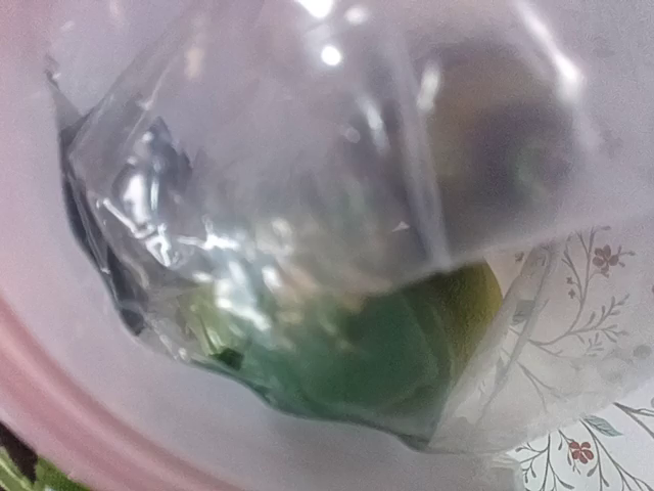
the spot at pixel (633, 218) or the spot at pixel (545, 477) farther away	The spot at pixel (545, 477).
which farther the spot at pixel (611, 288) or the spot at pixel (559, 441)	The spot at pixel (559, 441).
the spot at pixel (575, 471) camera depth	0.13 meters.
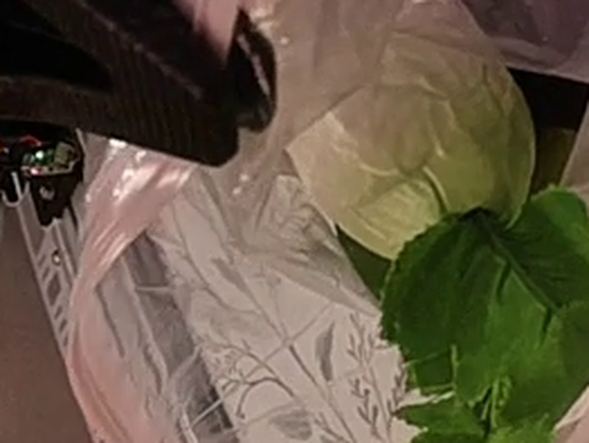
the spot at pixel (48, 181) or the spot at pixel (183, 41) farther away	The spot at pixel (48, 181).
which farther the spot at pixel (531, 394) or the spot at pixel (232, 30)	The spot at pixel (531, 394).
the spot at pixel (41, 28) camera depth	0.10 meters.
